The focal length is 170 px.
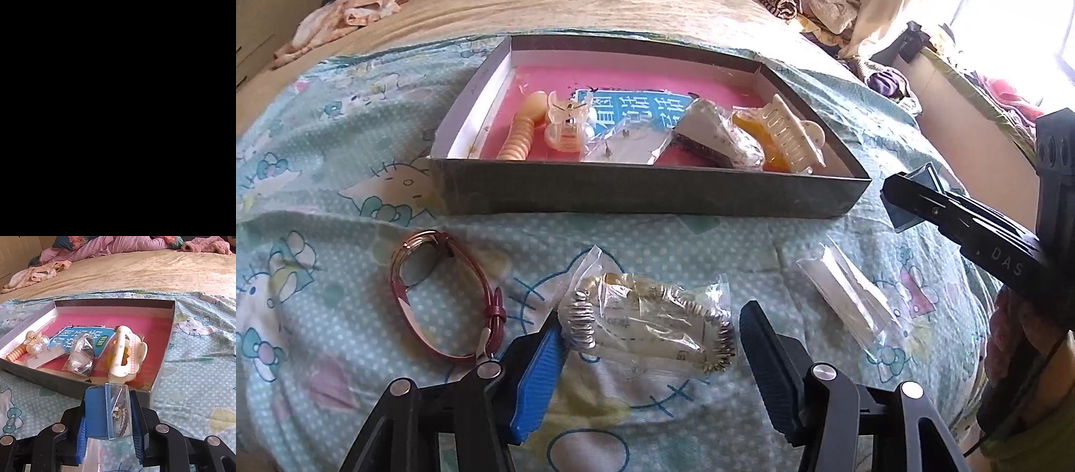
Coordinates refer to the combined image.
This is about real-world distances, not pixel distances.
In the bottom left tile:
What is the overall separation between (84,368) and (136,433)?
0.145 m

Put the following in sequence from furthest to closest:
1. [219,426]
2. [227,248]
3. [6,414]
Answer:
[227,248], [6,414], [219,426]

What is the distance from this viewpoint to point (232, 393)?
0.166 meters

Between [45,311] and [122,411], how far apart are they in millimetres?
374

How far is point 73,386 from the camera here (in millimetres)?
185

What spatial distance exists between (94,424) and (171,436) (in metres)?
0.044

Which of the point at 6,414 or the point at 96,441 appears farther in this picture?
the point at 6,414

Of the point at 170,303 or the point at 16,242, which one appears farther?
the point at 16,242

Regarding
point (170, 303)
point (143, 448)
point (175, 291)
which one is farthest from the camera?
point (175, 291)

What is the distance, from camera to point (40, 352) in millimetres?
270

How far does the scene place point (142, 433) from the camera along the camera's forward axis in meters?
0.072

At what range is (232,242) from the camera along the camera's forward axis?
1.169 meters

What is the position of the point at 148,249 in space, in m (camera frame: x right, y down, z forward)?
(0.270, -0.881, 1.242)

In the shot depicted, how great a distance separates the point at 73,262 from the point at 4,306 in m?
1.006

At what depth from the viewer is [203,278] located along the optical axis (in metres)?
0.542

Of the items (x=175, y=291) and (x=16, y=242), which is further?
(x=16, y=242)

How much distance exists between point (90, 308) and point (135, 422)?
1.111ft

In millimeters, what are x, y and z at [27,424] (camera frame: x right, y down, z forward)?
(-115, 91, 185)

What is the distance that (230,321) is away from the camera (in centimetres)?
28.8

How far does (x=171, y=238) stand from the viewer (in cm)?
117.7

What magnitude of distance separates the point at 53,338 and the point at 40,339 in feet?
0.139

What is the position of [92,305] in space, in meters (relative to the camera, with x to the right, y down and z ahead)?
(-0.058, -0.110, 0.381)

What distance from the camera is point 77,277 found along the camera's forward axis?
755 mm
